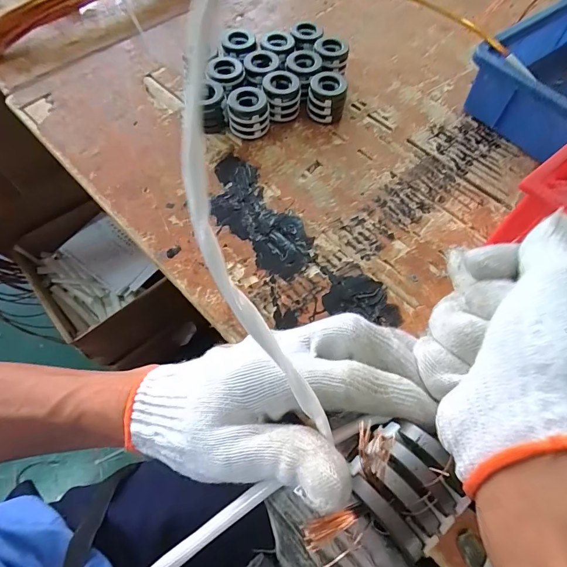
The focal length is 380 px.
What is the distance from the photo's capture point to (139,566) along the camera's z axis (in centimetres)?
37.9

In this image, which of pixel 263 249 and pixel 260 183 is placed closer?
pixel 263 249

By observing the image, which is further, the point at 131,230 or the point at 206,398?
the point at 131,230

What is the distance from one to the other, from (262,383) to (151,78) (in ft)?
1.733

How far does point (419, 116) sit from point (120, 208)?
1.348 ft

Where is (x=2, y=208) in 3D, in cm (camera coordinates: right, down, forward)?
(-63.8, -17.1, 86.1)

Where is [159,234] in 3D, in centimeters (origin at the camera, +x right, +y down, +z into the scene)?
(-13.8, -5.4, 41.9)

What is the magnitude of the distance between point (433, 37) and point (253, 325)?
0.661 metres

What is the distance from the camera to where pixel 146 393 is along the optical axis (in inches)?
8.91

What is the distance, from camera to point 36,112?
50.9 cm

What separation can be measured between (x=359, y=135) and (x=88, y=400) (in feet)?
1.435

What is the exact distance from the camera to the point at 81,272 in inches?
37.48

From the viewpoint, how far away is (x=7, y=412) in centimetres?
24.1

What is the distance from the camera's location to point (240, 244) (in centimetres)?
41.4

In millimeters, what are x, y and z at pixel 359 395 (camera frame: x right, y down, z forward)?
(37, 54, 185)

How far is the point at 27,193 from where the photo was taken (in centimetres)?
86.1

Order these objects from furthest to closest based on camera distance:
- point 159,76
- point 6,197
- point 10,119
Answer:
point 6,197 → point 10,119 → point 159,76

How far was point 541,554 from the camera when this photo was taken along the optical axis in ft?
0.396

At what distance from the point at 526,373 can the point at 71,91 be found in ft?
2.068

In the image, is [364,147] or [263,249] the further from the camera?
[364,147]

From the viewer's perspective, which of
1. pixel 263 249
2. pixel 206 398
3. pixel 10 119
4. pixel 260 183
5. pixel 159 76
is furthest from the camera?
pixel 10 119

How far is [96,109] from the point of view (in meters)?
0.520

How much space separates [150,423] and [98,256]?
0.854m
